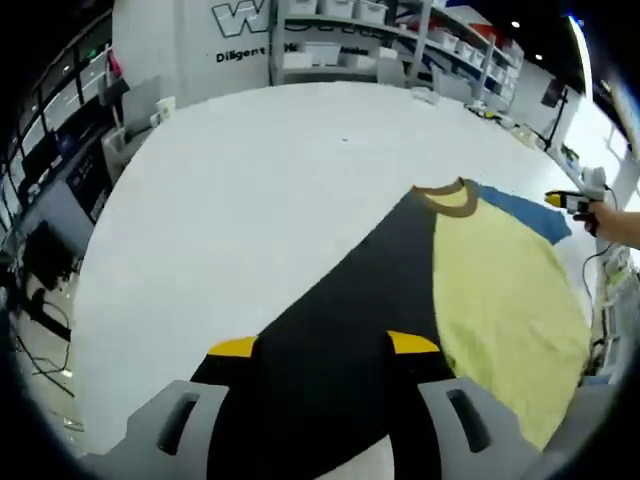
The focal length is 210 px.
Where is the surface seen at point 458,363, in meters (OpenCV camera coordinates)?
(0.122, 0.113, 0.140)

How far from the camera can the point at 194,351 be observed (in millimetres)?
140

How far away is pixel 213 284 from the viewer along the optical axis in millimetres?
181

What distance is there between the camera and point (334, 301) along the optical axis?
17.8 centimetres

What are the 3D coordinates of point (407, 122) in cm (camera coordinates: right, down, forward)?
(22.3, -31.2, 47.5)

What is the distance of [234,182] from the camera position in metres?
0.275

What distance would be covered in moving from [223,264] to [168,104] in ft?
2.265

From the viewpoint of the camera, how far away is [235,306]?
0.560 ft

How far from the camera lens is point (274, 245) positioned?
0.699ft

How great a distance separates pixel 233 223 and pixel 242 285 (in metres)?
0.081

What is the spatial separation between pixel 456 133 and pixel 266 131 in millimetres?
537

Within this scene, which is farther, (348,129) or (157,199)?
(348,129)

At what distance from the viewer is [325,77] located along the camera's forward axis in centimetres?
190.6

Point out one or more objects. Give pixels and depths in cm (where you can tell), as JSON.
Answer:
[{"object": "black sleeve", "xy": [340, 290], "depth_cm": 18.5}, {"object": "white table", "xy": [250, 170], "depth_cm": 29.4}, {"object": "brown collar", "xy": [447, 197], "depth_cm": 27.7}, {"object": "blue sleeve", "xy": [515, 212]}]

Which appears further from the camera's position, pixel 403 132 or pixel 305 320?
pixel 403 132

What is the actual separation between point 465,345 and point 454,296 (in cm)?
5.3

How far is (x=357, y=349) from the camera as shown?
0.454 feet

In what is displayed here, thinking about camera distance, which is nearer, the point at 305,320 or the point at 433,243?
the point at 305,320
